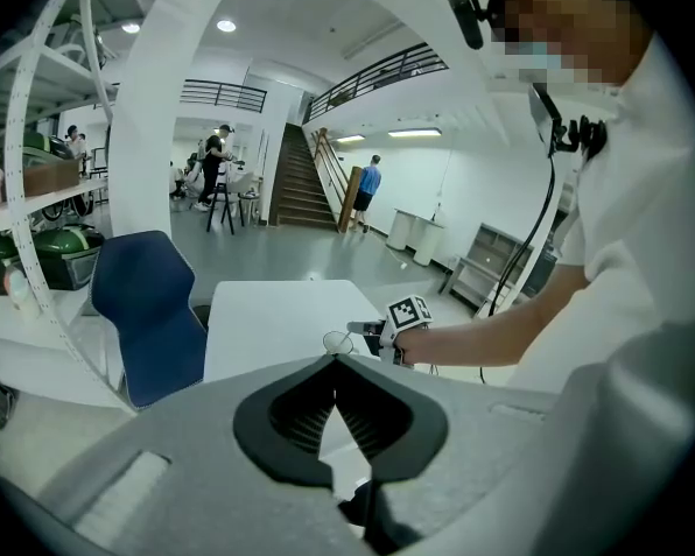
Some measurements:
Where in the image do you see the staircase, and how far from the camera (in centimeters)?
306,189, 358 cm

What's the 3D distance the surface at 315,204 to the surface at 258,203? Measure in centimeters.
About 124 cm.

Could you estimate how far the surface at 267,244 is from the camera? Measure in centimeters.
About 204 cm.

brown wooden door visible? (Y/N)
N.

